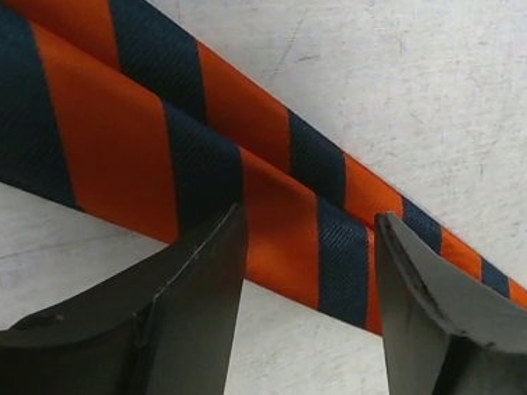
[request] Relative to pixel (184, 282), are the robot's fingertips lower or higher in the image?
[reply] Higher
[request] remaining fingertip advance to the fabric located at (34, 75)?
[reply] Roughly 0.3 inches
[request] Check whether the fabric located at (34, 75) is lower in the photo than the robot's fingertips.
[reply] No
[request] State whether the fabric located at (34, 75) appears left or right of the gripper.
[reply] Left
